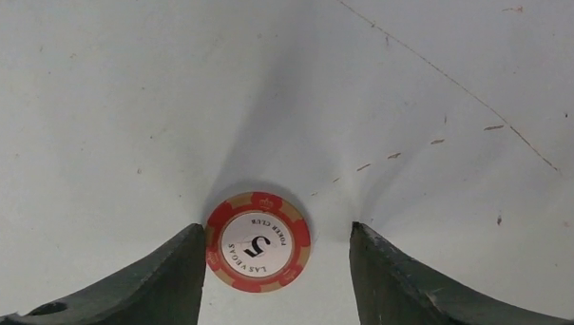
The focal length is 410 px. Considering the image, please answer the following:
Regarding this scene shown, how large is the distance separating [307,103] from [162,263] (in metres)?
0.07

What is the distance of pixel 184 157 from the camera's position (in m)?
0.14

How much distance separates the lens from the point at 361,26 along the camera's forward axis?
0.439 feet

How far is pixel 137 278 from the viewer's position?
0.294ft

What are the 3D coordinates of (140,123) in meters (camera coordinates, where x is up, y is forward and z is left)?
(0.014, 0.142, 0.051)

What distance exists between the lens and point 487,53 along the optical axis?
136 mm

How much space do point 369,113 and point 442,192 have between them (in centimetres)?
3.9

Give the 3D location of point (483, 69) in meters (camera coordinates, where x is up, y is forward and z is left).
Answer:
(0.030, 0.137, -0.064)

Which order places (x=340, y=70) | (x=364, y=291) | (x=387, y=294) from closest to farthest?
(x=387, y=294), (x=364, y=291), (x=340, y=70)

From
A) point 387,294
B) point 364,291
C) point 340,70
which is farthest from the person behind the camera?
point 340,70

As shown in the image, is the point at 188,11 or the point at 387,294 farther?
the point at 188,11

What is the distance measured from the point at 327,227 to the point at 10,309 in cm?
13.3

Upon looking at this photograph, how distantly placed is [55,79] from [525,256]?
0.18 metres

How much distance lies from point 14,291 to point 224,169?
10.1cm

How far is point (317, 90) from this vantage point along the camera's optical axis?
139mm

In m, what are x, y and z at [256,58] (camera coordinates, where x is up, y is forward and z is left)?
(0.034, 0.136, 0.010)

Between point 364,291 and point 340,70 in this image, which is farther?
point 340,70

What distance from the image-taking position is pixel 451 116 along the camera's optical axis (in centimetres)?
14.0

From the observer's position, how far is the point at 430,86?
0.454 ft

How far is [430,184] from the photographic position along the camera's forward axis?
0.480ft

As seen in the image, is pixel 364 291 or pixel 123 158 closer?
pixel 364 291

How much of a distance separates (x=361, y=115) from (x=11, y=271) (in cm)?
14.7

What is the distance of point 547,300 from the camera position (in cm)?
15.7
